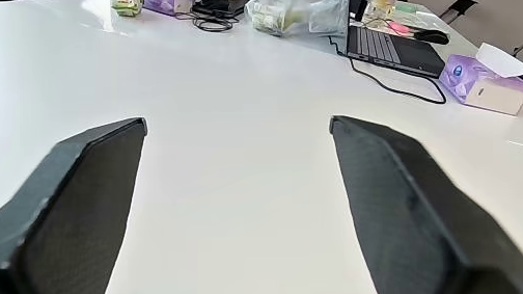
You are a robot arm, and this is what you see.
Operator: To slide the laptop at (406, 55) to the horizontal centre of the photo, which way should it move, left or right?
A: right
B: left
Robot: B
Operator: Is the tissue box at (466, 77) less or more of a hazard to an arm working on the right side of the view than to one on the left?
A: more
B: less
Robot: A
